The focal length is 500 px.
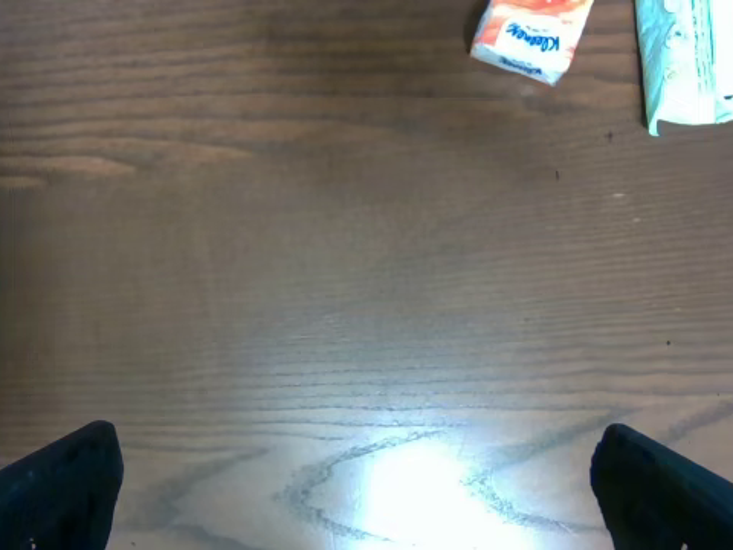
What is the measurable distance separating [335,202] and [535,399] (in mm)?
172

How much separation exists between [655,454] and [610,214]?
0.253 m

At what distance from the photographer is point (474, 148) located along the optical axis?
11.92 inches

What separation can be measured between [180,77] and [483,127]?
0.191 metres

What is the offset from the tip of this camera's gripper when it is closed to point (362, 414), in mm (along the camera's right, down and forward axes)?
(1, 53, 215)

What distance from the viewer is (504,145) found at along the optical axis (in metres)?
0.302

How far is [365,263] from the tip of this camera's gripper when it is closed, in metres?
0.216

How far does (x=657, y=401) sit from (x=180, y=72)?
1.172 feet

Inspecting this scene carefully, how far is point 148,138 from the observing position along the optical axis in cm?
31.0

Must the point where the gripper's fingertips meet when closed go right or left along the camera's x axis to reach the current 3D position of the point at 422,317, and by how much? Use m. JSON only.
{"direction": "right", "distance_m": 0.037}

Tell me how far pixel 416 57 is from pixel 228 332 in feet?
0.676

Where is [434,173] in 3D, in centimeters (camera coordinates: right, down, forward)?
(4.1, -6.2, 30.4)

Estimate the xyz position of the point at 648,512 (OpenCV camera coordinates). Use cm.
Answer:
(4.5, 3.8, 8.0)

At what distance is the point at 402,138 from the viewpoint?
0.304 meters

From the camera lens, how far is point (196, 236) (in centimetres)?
31.1

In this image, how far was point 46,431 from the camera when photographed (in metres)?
0.318

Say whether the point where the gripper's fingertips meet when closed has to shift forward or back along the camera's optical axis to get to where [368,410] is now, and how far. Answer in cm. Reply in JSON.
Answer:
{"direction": "forward", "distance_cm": 21.5}

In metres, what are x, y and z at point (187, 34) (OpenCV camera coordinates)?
(-0.113, -0.151, 0.307)

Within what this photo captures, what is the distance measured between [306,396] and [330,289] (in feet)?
0.227

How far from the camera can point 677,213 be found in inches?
11.78

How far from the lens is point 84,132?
311 mm

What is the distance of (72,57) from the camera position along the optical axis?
12.21 inches
